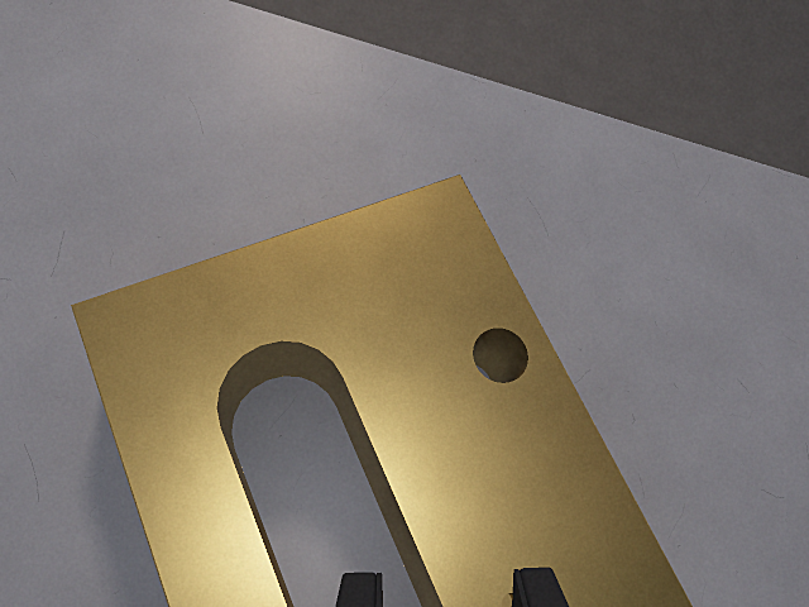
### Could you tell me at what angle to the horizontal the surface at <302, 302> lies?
0°.

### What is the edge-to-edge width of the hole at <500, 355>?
0.019 meters.

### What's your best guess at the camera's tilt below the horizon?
68°.

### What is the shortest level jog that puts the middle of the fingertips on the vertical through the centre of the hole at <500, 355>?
0.076 meters.

